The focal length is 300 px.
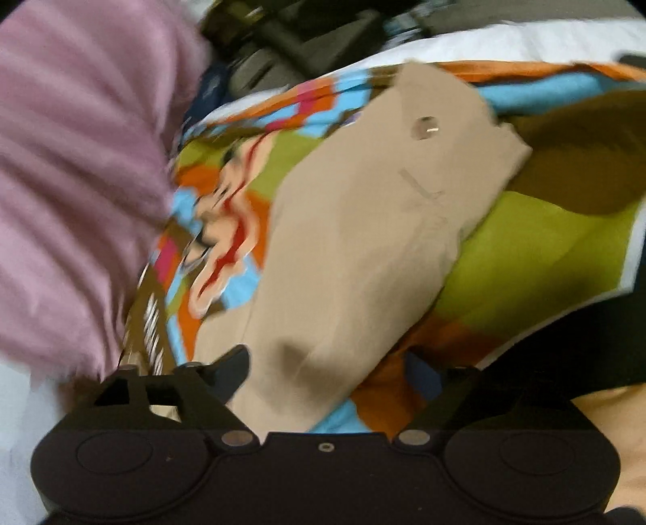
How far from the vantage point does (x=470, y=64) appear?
0.146 meters

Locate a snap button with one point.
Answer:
(426, 127)

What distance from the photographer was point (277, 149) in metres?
0.290

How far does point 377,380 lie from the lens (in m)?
0.159

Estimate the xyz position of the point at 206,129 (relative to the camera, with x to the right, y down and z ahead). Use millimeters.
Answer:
(-265, -329, 572)

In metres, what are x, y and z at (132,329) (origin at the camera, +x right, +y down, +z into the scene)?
(-0.551, 0.144, 0.721)

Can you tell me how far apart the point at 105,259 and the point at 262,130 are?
0.870 m

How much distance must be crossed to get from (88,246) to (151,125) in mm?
492

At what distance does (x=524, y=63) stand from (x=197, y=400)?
21.5cm

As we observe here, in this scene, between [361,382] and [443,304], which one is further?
[361,382]

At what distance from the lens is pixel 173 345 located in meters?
0.464

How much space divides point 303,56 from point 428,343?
83.3 cm

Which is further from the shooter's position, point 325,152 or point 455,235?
point 325,152

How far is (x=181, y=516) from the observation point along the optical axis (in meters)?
0.032

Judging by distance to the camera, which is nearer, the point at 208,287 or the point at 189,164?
the point at 208,287

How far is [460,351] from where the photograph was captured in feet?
0.408

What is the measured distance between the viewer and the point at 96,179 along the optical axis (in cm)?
80.7

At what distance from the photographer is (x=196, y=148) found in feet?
2.186
